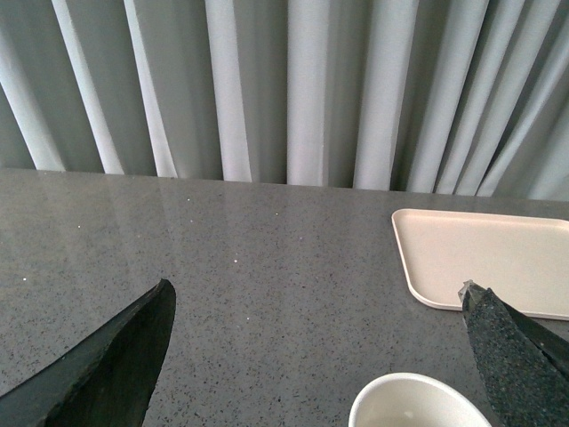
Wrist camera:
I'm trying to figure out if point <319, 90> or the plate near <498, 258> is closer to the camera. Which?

The plate near <498, 258>

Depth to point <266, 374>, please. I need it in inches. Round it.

14 in

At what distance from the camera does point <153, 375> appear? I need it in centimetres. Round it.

9 cm

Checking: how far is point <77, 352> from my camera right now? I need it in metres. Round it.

0.07 m

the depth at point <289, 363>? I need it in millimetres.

356 mm

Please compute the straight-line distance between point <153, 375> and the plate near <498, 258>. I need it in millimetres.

538 mm

